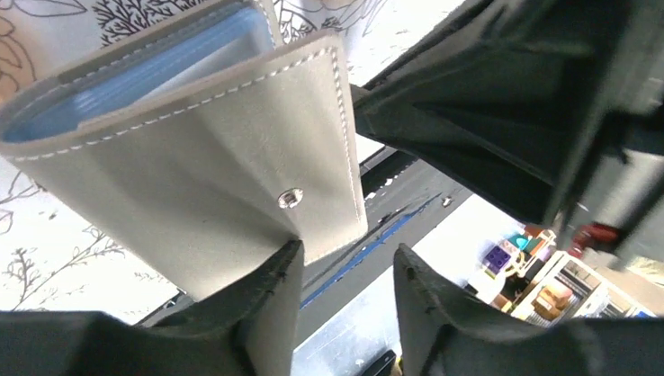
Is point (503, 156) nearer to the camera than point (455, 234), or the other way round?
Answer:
point (503, 156)
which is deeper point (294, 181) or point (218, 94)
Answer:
point (294, 181)
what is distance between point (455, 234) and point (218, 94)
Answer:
15.2in
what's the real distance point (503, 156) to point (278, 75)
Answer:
2.6in
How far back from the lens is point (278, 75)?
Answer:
3.4in
